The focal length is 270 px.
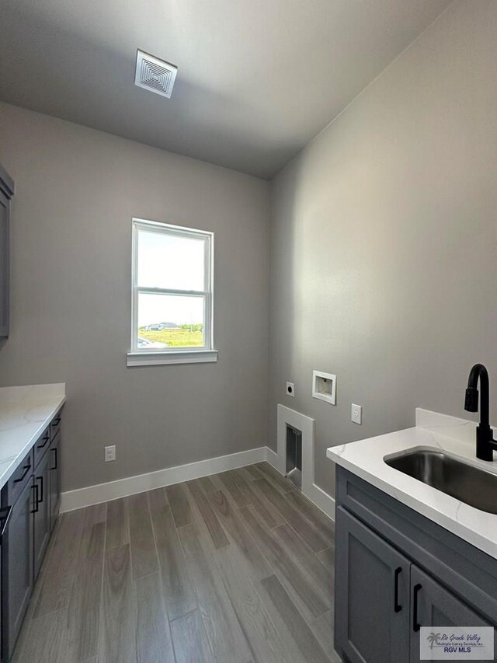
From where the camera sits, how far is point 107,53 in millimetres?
1584

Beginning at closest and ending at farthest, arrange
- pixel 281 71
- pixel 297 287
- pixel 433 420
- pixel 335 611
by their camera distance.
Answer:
pixel 335 611 → pixel 433 420 → pixel 281 71 → pixel 297 287

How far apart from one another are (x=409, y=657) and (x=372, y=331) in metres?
1.41

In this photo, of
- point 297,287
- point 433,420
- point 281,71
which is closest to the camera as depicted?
point 433,420

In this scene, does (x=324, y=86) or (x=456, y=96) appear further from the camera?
(x=324, y=86)

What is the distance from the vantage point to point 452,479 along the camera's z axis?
1166 mm

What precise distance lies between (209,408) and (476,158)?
2.57 metres

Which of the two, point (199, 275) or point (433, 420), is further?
point (199, 275)

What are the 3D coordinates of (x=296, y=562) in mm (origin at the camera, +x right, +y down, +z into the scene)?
(295, 1425, 1672)

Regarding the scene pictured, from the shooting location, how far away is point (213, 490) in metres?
2.43

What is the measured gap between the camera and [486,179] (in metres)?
1.21

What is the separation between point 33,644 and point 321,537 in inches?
63.8

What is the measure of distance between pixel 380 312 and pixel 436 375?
0.48 metres

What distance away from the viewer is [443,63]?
1360 mm

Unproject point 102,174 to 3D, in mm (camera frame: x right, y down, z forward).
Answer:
(-1202, -1295, 2232)

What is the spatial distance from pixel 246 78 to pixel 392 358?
2005mm

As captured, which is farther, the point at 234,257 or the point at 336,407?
the point at 234,257

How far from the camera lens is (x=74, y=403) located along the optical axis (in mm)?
2156

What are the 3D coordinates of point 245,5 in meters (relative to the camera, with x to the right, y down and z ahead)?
(-0.01, -1.62, 1.34)

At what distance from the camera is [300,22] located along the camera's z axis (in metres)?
1.42

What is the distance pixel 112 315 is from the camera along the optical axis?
2279 millimetres

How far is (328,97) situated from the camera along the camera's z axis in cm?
188

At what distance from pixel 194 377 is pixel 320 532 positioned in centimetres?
159
